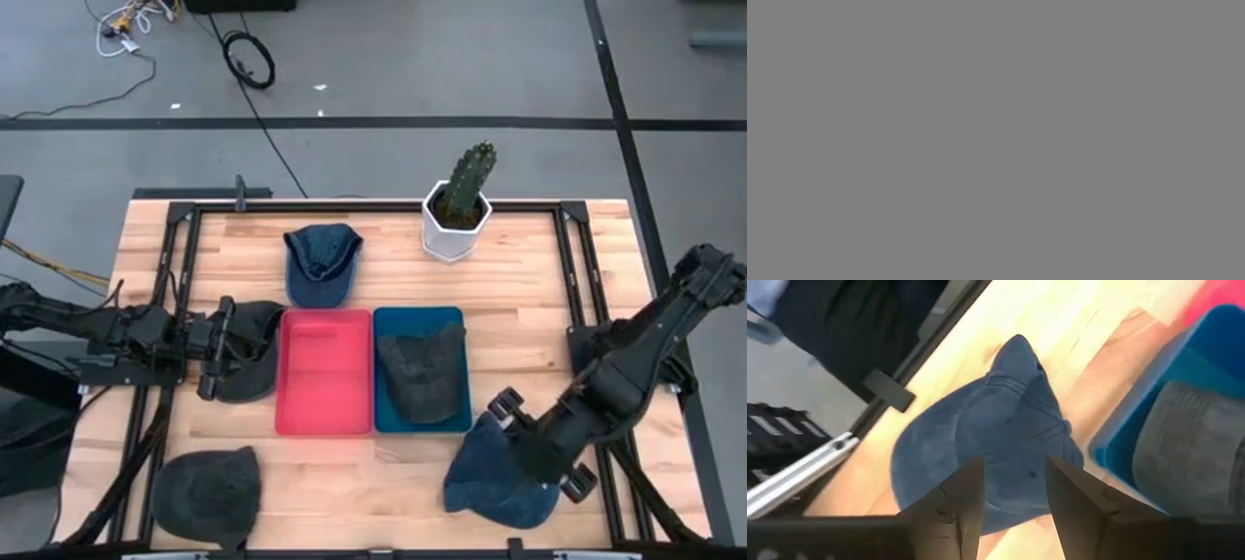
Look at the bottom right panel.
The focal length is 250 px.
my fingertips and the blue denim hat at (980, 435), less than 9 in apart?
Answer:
yep
